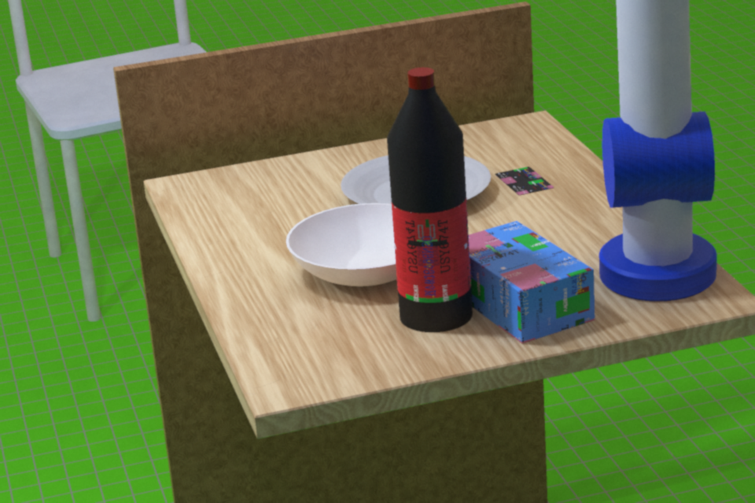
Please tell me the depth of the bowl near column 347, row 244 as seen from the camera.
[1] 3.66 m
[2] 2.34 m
[2] 2.34 m
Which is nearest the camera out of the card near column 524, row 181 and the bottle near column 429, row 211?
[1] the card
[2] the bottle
[2] the bottle
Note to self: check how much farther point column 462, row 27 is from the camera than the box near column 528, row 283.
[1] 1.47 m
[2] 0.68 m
[2] 0.68 m
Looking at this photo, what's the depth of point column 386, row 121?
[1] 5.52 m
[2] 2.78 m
[2] 2.78 m
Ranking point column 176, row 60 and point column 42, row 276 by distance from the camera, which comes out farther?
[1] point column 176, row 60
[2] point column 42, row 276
[2] point column 42, row 276
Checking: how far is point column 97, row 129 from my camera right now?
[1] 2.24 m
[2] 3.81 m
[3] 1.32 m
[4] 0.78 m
[2] 3.81 m
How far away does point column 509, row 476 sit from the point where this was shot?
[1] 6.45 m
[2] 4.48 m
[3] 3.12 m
[3] 3.12 m
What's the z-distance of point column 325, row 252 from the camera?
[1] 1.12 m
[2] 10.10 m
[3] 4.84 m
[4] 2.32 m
[4] 2.32 m
